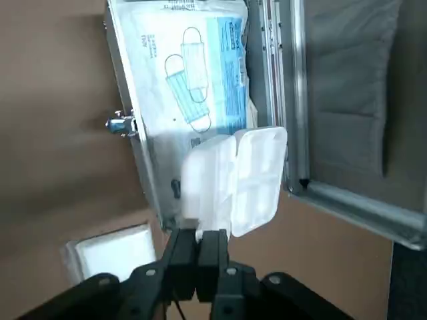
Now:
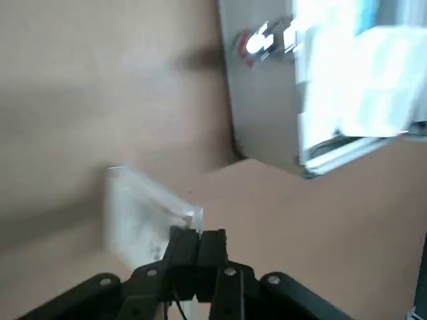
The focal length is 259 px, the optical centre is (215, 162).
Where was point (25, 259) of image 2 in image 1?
out of view
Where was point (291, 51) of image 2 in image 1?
[138, 134]
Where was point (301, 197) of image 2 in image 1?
hidden
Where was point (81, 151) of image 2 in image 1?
out of view
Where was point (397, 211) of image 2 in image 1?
[342, 246]
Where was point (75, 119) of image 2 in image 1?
out of view
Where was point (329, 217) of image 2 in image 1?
[254, 252]
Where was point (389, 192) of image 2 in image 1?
[328, 228]
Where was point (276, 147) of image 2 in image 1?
[150, 201]
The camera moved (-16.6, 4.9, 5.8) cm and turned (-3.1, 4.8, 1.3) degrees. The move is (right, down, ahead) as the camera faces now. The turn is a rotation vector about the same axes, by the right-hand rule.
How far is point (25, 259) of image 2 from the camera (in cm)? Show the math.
In image 1: out of view, so can't triangulate
Depth ~ 23.1 cm
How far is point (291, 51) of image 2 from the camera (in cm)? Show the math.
In image 1: (138, 134)
Lens distortion: small
Corrected for the turn = (138, 134) rotated by (3.1, -4.8, -1.3) degrees = (112, 121)
Parallax in x = 112 - 291 = -179 px
Pixels from centre = 112 - 215 = -103 px
Depth = (focal length * move right - pixels from centre * move ahead) / parallax = (259 * (-16.6) - (-103) * 5.8) / (-179) = (-4299.4 - (-597.4)) / (-179) = -3702 / (-179) = 20.7 cm
